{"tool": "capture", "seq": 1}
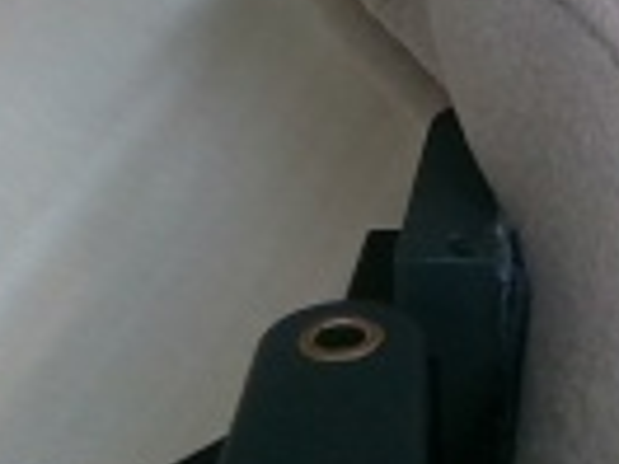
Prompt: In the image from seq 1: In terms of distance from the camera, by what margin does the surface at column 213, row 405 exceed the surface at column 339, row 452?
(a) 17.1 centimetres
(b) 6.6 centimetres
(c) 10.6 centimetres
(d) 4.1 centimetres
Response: c

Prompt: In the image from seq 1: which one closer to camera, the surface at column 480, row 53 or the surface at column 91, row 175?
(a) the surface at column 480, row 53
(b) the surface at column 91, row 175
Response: a

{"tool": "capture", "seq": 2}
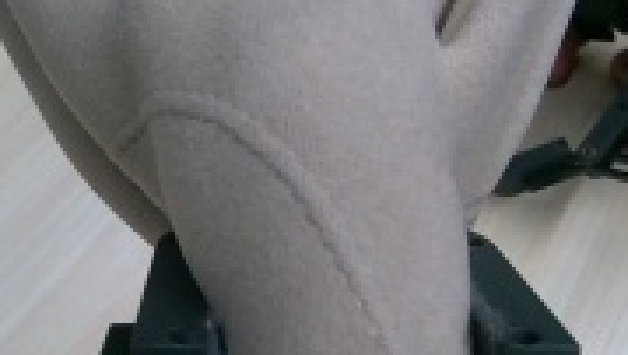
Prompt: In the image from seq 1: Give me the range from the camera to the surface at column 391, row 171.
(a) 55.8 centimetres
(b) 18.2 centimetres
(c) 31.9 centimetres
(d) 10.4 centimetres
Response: b

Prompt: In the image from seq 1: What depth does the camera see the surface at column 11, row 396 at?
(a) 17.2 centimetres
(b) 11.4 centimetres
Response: a

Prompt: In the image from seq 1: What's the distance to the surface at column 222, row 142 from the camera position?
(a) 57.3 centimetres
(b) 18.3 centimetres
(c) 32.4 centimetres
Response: b

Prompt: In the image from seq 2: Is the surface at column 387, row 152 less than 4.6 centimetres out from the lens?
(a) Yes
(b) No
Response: b

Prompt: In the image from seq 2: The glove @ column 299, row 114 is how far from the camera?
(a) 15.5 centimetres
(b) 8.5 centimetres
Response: b

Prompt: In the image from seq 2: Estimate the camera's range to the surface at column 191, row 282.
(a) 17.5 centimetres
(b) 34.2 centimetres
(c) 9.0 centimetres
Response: c

